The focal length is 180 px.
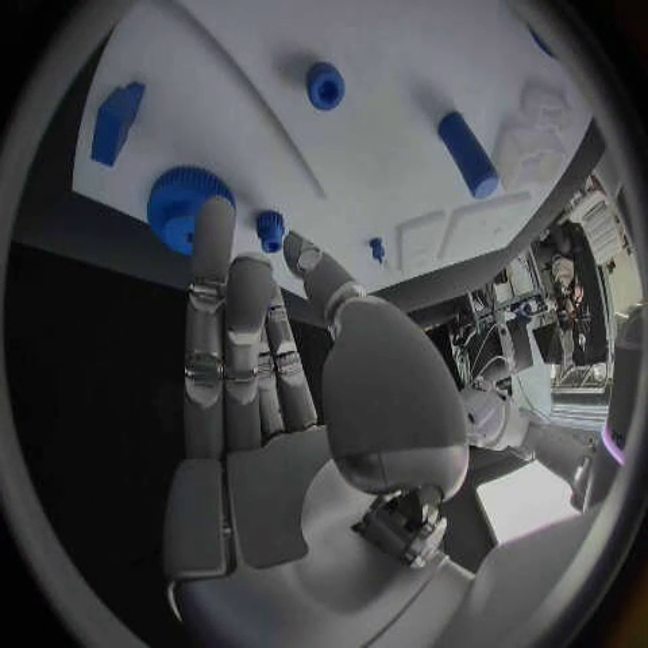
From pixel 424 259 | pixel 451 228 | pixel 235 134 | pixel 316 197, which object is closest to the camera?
pixel 235 134

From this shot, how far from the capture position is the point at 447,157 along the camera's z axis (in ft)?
0.280

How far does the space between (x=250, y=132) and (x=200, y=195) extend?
38mm

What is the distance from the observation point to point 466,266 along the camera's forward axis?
0.984 feet

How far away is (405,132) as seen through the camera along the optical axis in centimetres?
7.2

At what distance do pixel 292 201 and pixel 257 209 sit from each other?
2.6 centimetres

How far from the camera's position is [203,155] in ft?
0.230

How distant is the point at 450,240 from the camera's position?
18.9 cm

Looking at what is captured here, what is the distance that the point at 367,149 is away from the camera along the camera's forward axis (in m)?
0.083

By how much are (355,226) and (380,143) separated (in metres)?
0.076

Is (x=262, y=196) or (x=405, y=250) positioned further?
(x=405, y=250)

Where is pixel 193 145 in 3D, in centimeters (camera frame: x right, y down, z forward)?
(-6.5, -7.4, 6.3)

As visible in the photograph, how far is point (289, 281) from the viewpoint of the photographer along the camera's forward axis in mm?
229

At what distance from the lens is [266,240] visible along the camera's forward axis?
118mm

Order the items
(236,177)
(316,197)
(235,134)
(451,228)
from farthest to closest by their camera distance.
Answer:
(451,228) > (316,197) > (236,177) > (235,134)

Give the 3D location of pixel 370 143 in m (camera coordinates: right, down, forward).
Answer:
(0.028, -0.080, 0.079)

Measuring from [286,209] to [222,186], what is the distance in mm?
50

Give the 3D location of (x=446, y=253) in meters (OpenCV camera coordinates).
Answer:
(0.186, -0.083, 0.221)

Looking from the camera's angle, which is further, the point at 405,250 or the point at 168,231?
the point at 405,250

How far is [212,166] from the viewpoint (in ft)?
0.255

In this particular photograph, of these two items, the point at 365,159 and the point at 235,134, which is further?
the point at 365,159

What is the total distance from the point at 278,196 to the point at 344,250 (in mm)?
97

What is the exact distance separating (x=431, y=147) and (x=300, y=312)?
316mm
